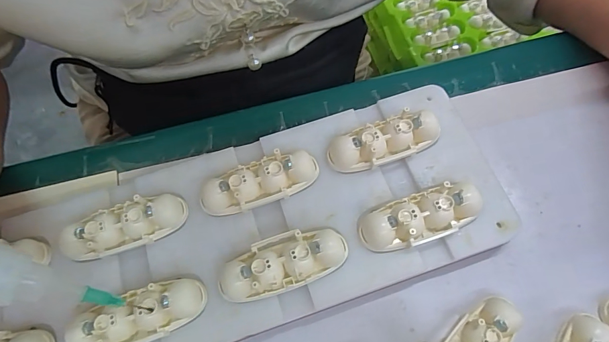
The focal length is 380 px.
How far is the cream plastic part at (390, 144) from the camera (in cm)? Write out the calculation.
Opposite edges: (330, 164), (437, 119)
Real span ~ 6.4 cm
Apparent span = sqrt((437 - 330)**2 + (164 - 119)**2) = 116 px
Distance from the camera = focal length * real span / apparent span = 380 * 6.4 / 116 = 21.0 cm
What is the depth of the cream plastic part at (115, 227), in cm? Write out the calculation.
Opposite edges: (61, 252), (185, 201)
Real span ~ 6.9 cm
Apparent span = sqrt((185 - 61)**2 + (252 - 201)**2) = 134 px
Distance from the camera = focal length * real span / apparent span = 380 * 6.9 / 134 = 19.6 cm
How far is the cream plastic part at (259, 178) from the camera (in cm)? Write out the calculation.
Opposite edges: (202, 208), (313, 157)
Real span ~ 6.5 cm
Apparent span = sqrt((313 - 202)**2 + (208 - 157)**2) = 122 px
Distance from the camera = focal length * real span / apparent span = 380 * 6.5 / 122 = 20.2 cm
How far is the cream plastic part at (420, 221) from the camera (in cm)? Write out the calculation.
Opposite edges: (361, 239), (480, 195)
Real span ~ 6.4 cm
Apparent span = sqrt((480 - 361)**2 + (239 - 195)**2) = 127 px
Distance from the camera = focal length * real span / apparent span = 380 * 6.4 / 127 = 19.1 cm
